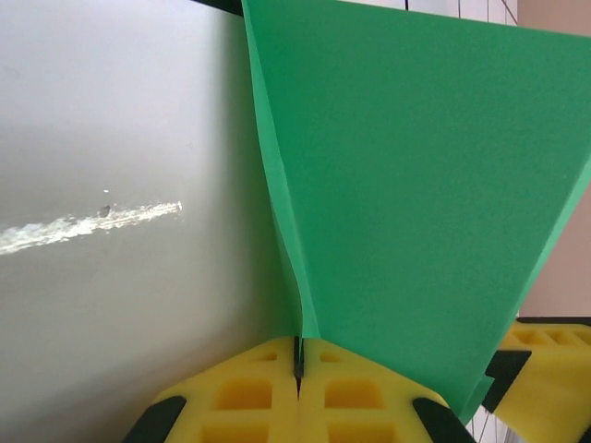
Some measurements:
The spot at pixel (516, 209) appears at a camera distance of 8.3 cm.
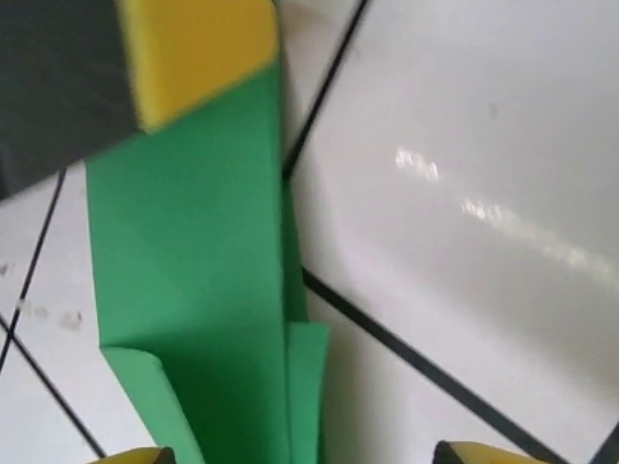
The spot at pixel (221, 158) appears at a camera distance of 17.2 cm.
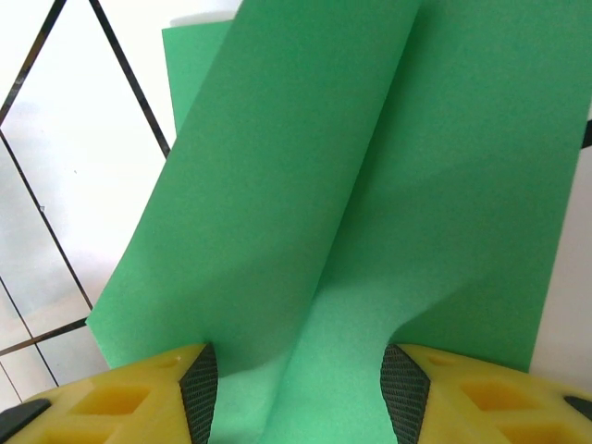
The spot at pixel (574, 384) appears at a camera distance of 7.1 cm.
